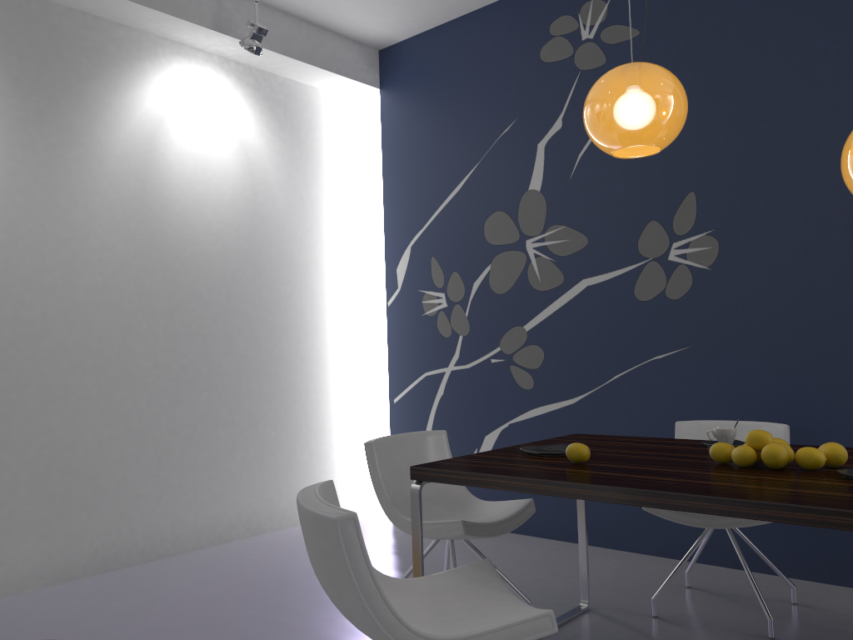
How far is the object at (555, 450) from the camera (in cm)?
276.6
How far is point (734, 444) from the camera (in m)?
2.77
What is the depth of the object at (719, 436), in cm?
277.3
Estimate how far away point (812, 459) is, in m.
2.17
